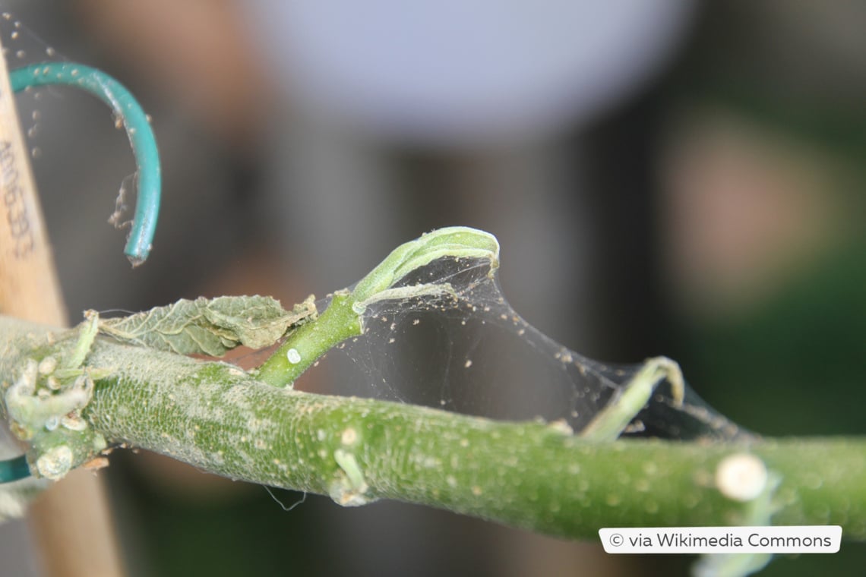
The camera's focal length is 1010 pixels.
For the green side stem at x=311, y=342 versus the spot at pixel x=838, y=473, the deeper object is the green side stem at x=311, y=342.
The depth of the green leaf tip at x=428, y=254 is nine centimetres.
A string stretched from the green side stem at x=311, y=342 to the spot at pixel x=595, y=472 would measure three centimetres.
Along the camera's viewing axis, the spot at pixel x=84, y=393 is eight centimetres out.
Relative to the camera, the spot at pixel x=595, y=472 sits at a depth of seven centimetres.
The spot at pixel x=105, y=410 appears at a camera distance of nine centimetres.
